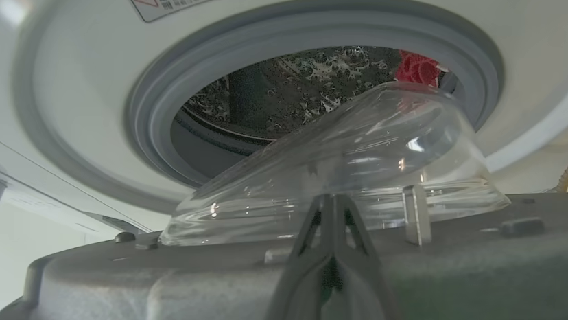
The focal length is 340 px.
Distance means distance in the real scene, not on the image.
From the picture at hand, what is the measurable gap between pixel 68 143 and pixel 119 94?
78 millimetres

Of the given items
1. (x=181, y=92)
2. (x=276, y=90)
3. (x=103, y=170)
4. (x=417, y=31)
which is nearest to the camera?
(x=417, y=31)

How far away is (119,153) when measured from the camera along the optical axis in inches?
11.11

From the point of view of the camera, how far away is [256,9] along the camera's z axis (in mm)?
162

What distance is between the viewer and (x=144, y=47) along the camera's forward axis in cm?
18.0

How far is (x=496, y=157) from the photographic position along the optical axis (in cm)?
31.8

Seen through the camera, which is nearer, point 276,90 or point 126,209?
point 126,209

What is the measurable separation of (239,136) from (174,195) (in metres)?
0.098

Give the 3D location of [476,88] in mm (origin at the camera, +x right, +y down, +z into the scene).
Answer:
(126, -47, 213)

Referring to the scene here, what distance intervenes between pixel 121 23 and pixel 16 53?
4.9 centimetres

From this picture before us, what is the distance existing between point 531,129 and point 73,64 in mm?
327

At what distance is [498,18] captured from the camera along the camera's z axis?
0.531 ft

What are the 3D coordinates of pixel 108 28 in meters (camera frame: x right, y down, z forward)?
(-0.081, -0.061, 0.167)

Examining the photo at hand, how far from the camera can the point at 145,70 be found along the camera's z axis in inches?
7.72

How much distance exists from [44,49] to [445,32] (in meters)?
0.199

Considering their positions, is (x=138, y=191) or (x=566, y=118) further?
(x=138, y=191)

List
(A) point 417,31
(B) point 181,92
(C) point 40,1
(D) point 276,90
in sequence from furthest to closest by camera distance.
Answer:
(D) point 276,90
(B) point 181,92
(A) point 417,31
(C) point 40,1

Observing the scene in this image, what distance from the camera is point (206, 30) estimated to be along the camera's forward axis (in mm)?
172

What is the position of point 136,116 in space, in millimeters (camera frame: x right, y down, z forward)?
(-97, -29, 235)

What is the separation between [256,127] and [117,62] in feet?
0.870

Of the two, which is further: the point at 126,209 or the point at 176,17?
the point at 126,209

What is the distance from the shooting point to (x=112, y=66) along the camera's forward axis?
19.1 centimetres

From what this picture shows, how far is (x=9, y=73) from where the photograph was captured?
0.569ft
